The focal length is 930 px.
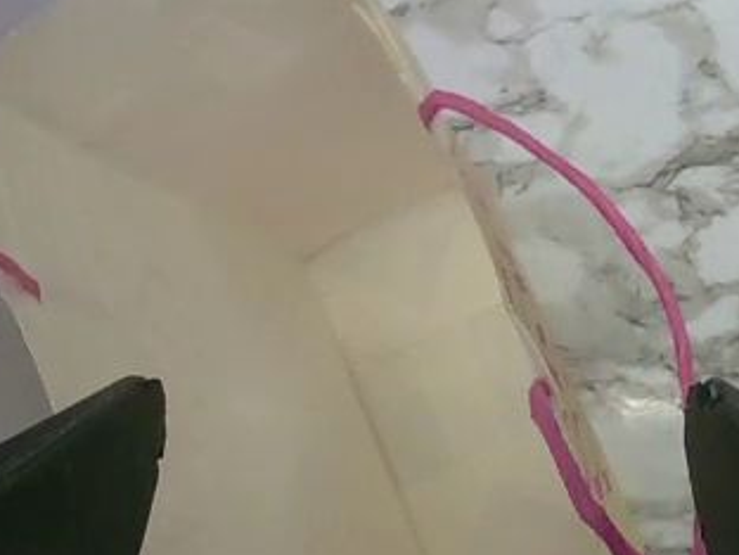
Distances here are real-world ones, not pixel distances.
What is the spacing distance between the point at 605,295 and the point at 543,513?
4.51 inches

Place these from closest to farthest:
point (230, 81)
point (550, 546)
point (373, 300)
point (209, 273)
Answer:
1. point (230, 81)
2. point (209, 273)
3. point (550, 546)
4. point (373, 300)

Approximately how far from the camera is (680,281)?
0.457m

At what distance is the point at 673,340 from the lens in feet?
1.444

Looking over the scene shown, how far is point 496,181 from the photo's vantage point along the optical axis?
1.624 feet

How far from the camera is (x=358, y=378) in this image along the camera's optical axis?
0.499 metres

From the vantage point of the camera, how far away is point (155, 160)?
1.122ft

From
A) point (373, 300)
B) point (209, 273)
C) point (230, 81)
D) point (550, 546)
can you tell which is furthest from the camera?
point (373, 300)

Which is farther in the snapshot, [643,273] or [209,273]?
[643,273]

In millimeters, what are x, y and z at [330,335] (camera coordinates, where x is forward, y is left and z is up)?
(498, 20, -31)

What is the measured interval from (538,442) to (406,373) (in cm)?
7.8

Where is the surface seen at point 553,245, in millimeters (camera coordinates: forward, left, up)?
(480, -97, 17)

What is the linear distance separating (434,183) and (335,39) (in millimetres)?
182

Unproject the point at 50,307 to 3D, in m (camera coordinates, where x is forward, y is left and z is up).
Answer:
(0.273, 0.090, -0.008)

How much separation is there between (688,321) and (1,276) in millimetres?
324

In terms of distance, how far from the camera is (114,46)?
0.289 m

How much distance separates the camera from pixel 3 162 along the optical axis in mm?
278

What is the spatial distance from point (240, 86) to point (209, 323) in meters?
0.092

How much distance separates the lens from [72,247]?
0.961 feet

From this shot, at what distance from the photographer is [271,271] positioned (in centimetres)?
45.0

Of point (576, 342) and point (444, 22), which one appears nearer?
point (576, 342)

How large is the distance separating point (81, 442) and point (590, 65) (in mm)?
423
